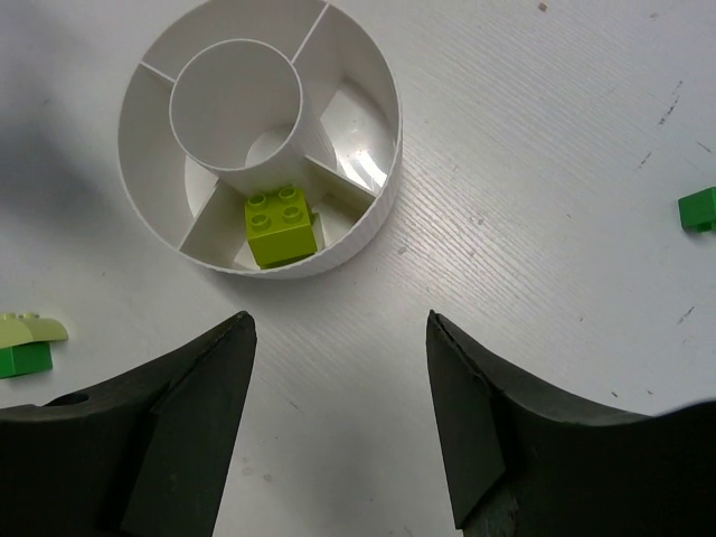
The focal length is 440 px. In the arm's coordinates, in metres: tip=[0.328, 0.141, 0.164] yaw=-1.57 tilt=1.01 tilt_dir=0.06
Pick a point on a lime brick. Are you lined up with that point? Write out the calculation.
Lime brick: pixel (279, 225)
Spot straight below the gripper: (369, 325)
Error right in the image ~ -0.038 m
Error up in the image ~ 0.047 m
Image right, in the arm's axes = (cos(yaw), sin(yaw)) = (cos(-1.57), sin(-1.57)) = (0.001, -1.000)
Image up, in the arm's axes = (-sin(yaw), cos(yaw)) = (1.000, 0.001)
Move = error right * image right + error up * image up = -0.038 * (0.001, -1.000) + 0.047 * (1.000, 0.001) = (0.047, 0.038) m
Goal = tip + move = (0.328, 0.141) + (0.047, 0.038) = (0.375, 0.179) m
Length of the move = sqrt(0.047**2 + 0.038**2) = 0.060 m
Lined up (within 0.02 m)? 0.060 >= 0.02, so no
